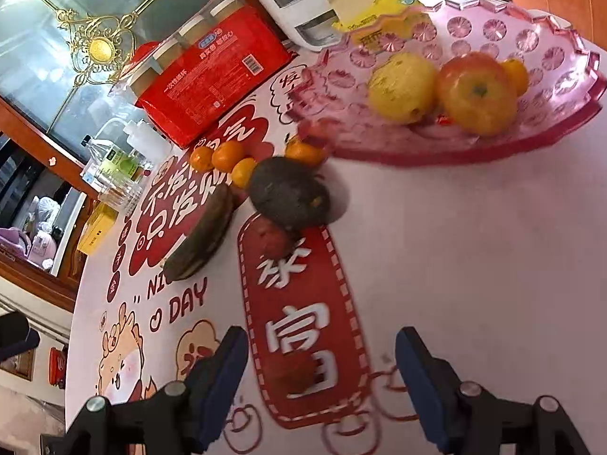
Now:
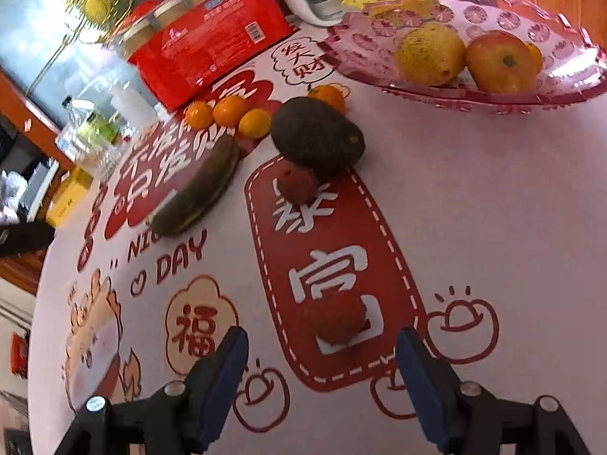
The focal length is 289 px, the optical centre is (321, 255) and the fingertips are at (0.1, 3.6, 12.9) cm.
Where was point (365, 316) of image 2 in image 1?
[321, 371]
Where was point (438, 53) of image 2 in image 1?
[404, 92]
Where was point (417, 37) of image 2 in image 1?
[382, 76]
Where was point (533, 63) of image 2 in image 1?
[511, 86]
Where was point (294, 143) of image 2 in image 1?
[266, 207]
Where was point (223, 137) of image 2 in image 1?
[220, 186]
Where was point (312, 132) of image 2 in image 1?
[279, 197]
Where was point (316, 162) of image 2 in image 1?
[288, 222]
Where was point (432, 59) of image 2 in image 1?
[398, 99]
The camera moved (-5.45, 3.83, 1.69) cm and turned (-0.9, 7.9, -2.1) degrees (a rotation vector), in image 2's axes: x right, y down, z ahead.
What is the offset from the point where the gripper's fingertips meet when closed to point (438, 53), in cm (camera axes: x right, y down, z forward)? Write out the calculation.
In image 1: (404, 92)
Lens distortion: too large to triangulate
Depth by eye ≈ 18.3 cm
Right of the camera ≈ 9.8 cm
Down from the camera ≈ -16.9 cm
From the fingertips = (right, down, depth) − fingertips = (9.8, -16.9, 18.3) − (0.1, 3.6, 12.9) = (9.7, -20.5, 5.4) cm
Between the fingers? no
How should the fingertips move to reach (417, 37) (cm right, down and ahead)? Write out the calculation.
In image 1: (382, 76)
Lens distortion: too large to triangulate
Depth by eye ≈ 18.5 cm
Right of the camera ≈ 8.2 cm
Down from the camera ≈ -18.7 cm
From the fingertips = (right, down, depth) − fingertips = (8.2, -18.7, 18.5) − (0.1, 3.6, 12.9) = (8.1, -22.3, 5.6) cm
Between the fingers? no
